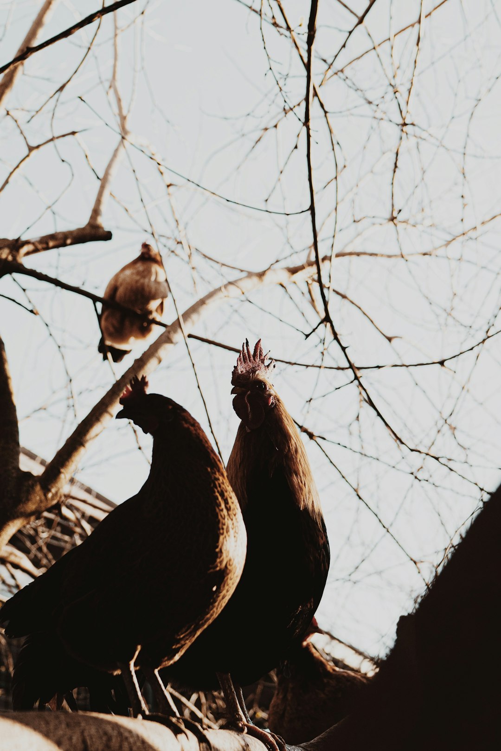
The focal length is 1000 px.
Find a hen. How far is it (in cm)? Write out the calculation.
Pixel: (135, 296)
Opposite edges: (111, 357), (155, 250)
Size in pixels = √((155 - 111)² + (357 - 250)²) = 116 px
Actual size ≈ 32.0 cm
Distance from the camera = focal length · actual size / size in pixels = 1000 · 32.0 / 116 = 275.9 cm
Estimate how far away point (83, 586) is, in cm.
165.9
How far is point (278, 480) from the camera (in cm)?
192.7
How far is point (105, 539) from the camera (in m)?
1.682
